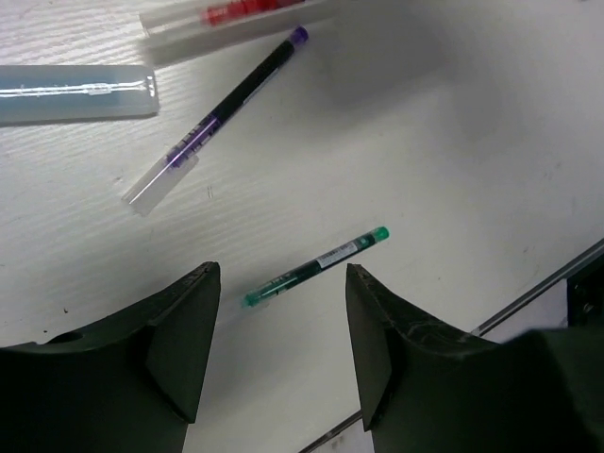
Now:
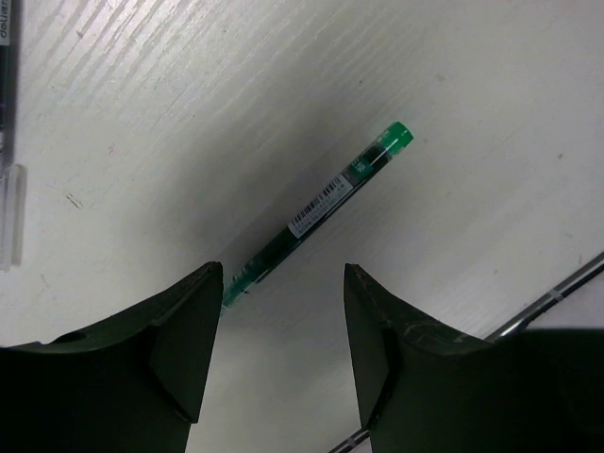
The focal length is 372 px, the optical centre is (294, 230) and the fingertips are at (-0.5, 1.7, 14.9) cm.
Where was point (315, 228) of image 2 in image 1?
[333, 265]
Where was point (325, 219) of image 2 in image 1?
[339, 261]
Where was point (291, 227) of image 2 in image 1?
[318, 260]
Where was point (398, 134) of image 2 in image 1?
[383, 232]
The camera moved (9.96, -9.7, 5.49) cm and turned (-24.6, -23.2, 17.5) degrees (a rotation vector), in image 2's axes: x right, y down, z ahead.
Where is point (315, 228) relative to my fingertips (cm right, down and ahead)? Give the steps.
Match in image 1: (333, 265)
Lens distortion: small
Without the rotation = (333, 265) rotated by (24.6, 23.2, -17.5) degrees = (494, 49)
Parallax in x = 494 - 315 = 179 px
Pixels from centre = 494 - 294 = 200 px
Depth = (focal length * move right - pixels from centre * move ahead) / parallax = (372 * 9.96 - 200 * 5.49) / 179 = (3705.12 - 1098) / 179 = 2607.12 / 179 = 14.6 cm
Right of the camera = (x - centre x) * depth / focal length = (315 - 294) * 14.6 / 372 = 0.8 cm
Down from the camera = (y - centre y) * depth / focal length = (228 - 230) * 14.6 / 372 = -0.1 cm
From the fingertips = (right, down, depth) - fingertips = (0.8, -0.1, 14.6) - (-0.5, 1.7, 14.9) = (1.3, -1.8, -0.3) cm
If I closed now, would that point be between the fingertips? maybe
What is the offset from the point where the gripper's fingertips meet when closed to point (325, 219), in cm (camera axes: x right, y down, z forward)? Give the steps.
Match in image 1: (339, 261)
Lens distortion: small
Without the rotation = (339, 261) rotated by (24.6, 23.2, -17.5) degrees = (501, 41)
Parallax in y = 41 - 219 = -178 px
Pixels from centre = 41 - 230 = -189 px
Depth = (focal length * move down - pixels from centre * move ahead) / parallax = (372 * (-9.7) - (-189) * 5.49) / (-178) = (-3608.4 - (-1037.61)) / (-178) = -2570.79 / (-178) = 14.4 cm
Right of the camera = (x - centre x) * depth / focal length = (325 - 294) * 14.4 / 372 = 1.2 cm
Down from the camera = (y - centre y) * depth / focal length = (219 - 230) * 14.4 / 372 = -0.4 cm
From the fingertips = (right, down, depth) - fingertips = (1.2, -0.4, 14.4) - (-0.5, 1.7, 14.9) = (1.7, -2.1, -0.5) cm
If I closed now, would that point be between the fingertips? maybe
